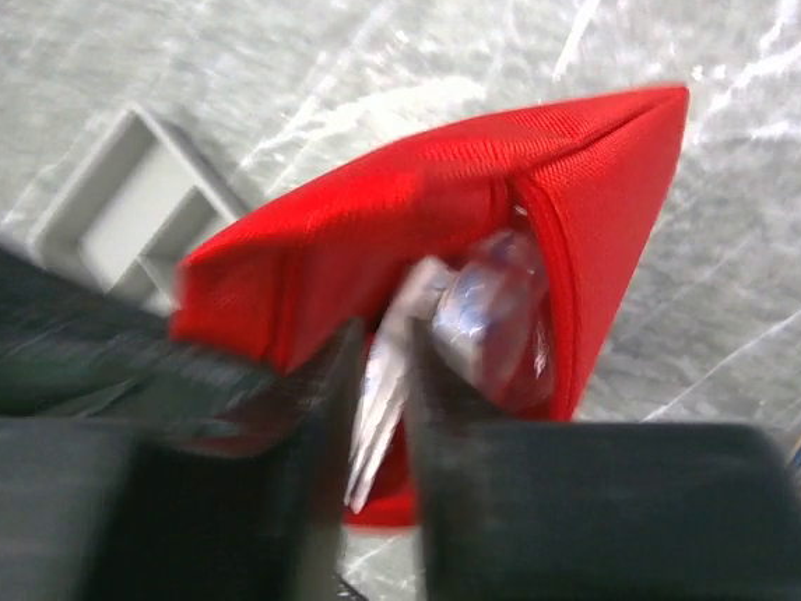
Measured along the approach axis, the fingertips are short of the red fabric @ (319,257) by 1 cm.
